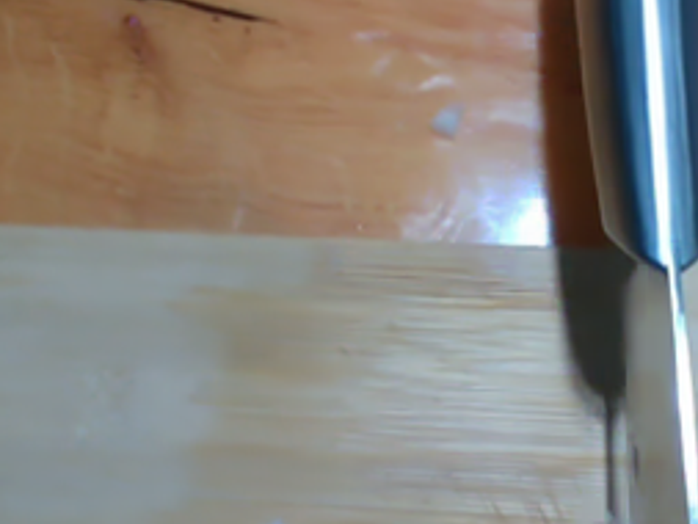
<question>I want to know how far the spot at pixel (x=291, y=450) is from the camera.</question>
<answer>32.0 centimeters</answer>
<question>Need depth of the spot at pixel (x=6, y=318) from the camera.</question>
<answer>33.8 centimeters</answer>
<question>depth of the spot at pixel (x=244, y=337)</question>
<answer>32.6 centimeters</answer>
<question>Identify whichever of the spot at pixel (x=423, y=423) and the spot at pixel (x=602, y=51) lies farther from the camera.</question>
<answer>The spot at pixel (x=423, y=423)</answer>
